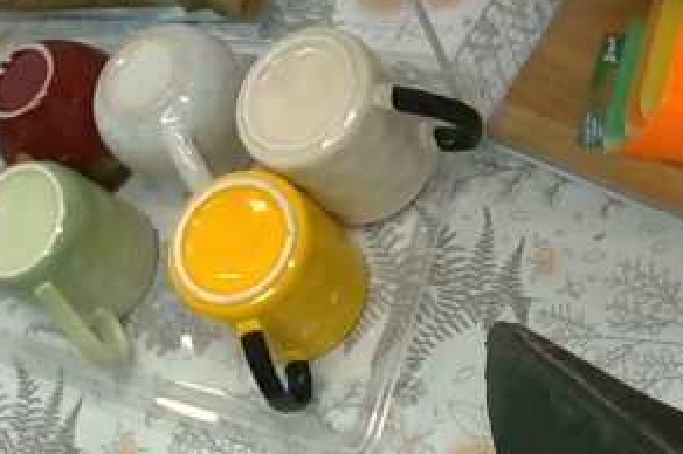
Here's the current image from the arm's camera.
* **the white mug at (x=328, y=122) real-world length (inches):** 4.6
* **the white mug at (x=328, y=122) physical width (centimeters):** 7.6
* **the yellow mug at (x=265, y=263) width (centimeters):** 11.2
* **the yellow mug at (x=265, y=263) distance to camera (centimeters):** 46.0
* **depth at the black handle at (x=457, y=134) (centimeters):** 49.5
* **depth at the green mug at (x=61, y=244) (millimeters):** 524
